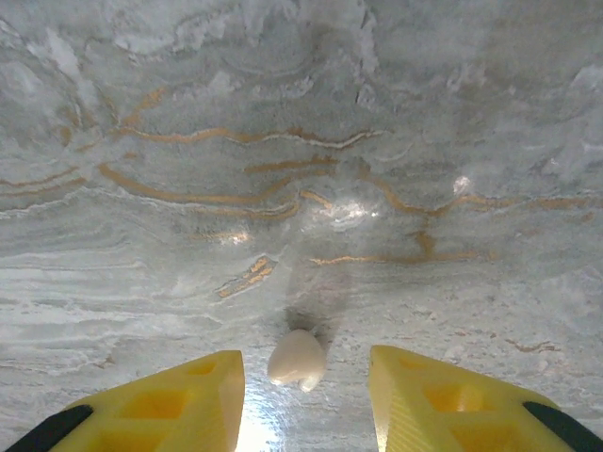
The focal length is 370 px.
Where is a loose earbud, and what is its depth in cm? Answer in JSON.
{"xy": [297, 359], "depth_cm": 11.3}
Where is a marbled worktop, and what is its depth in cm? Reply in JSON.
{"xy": [283, 141], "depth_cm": 8.5}
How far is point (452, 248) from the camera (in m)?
0.095
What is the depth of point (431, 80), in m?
0.074
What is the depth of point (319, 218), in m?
0.096
